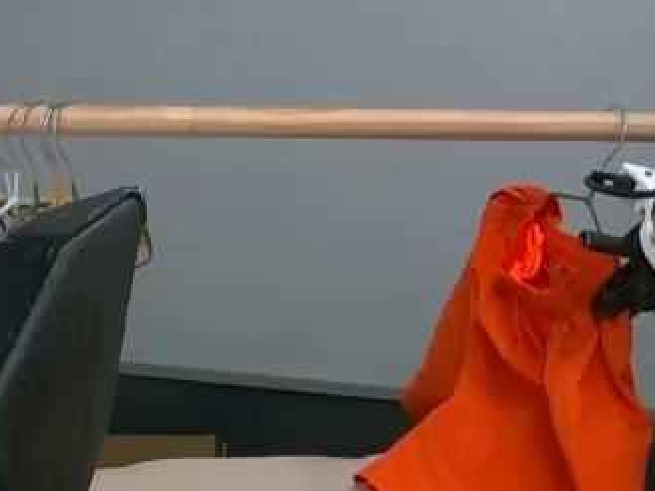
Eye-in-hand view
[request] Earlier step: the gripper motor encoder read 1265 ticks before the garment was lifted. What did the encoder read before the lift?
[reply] 1265 ticks
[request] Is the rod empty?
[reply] No, several hangers are hooked on it.
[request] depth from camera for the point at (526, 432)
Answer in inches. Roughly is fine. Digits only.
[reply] 25
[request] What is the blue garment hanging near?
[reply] The garment is orange, and it's near a gripper.
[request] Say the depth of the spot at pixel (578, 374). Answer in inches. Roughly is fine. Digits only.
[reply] 23
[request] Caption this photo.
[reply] An orange garment hangs partly on a hanger beside a robotic gripper, under a wooden rod.
